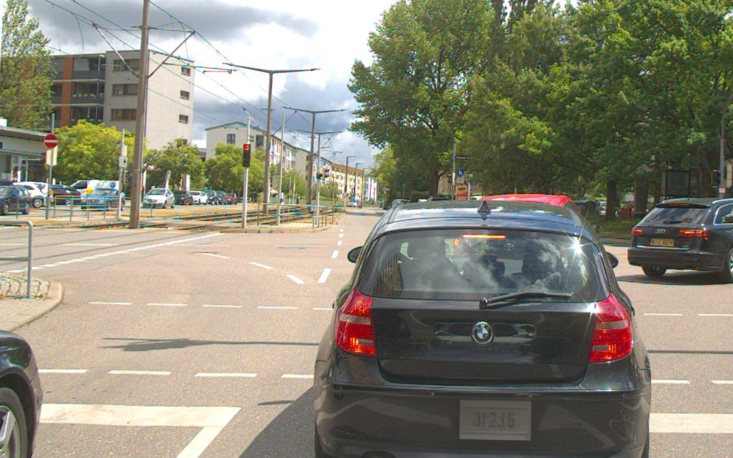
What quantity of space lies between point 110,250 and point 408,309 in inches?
759

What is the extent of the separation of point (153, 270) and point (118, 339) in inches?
303

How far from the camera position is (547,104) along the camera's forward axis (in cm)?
5443

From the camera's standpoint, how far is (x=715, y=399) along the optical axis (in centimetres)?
659

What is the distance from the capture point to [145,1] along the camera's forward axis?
33629 millimetres

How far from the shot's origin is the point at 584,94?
44505 mm

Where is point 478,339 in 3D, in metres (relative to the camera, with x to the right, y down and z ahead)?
(0.50, 0.47, 4.07)

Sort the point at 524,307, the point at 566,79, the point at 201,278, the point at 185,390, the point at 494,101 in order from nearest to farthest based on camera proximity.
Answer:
the point at 524,307 < the point at 185,390 < the point at 201,278 < the point at 566,79 < the point at 494,101

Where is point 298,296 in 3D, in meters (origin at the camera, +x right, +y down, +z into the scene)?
(-0.94, 0.89, 12.92)

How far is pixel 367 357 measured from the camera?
14.1 ft

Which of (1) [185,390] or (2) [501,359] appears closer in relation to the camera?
(2) [501,359]

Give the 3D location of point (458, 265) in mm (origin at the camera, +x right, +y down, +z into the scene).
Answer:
(583, 219, 5763)

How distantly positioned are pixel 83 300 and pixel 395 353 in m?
8.84

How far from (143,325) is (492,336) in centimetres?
681

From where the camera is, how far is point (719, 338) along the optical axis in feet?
30.7

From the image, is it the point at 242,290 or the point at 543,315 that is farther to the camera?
the point at 242,290

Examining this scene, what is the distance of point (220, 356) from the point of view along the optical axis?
846 cm

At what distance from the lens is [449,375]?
4128mm

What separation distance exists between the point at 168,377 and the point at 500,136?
4214 cm

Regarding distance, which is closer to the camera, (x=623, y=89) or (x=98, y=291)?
(x=98, y=291)

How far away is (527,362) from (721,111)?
3305 cm

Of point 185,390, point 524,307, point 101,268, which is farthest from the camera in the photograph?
point 101,268

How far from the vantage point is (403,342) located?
4.26 meters
